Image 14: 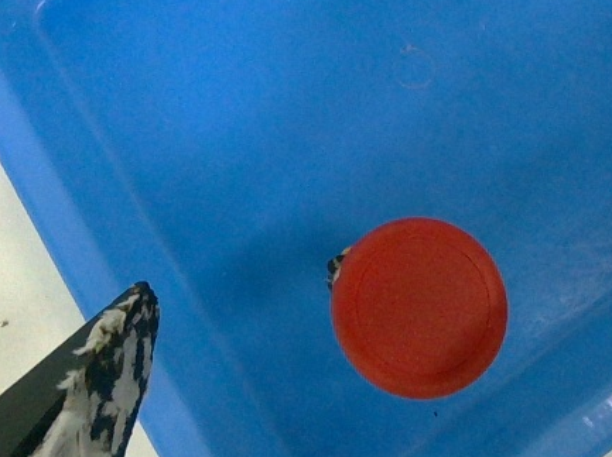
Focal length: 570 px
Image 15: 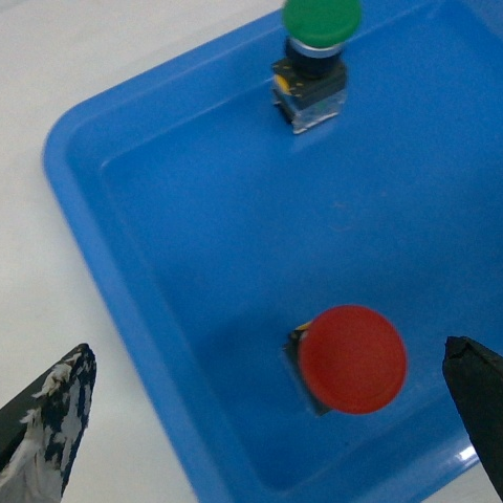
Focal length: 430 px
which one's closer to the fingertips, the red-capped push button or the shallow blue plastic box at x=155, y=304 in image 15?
red-capped push button
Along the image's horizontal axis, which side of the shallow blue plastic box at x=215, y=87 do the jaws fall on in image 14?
right
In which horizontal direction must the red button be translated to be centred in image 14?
left
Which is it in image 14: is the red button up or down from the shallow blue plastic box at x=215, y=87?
down
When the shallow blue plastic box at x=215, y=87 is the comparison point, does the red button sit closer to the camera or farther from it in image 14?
closer
